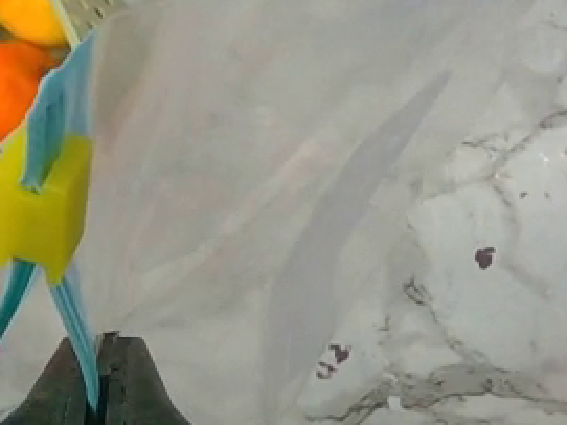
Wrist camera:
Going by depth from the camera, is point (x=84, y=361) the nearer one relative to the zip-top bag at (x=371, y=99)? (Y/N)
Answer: Y.
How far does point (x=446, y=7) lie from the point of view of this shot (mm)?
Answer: Maybe 380 millimetres.
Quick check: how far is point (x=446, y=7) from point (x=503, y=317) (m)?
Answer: Roughly 0.137 metres.
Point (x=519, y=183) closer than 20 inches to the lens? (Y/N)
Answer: Y.
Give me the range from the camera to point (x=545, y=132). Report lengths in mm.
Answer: Somewhere near 359 millimetres.
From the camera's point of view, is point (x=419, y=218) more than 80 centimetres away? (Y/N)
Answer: N.
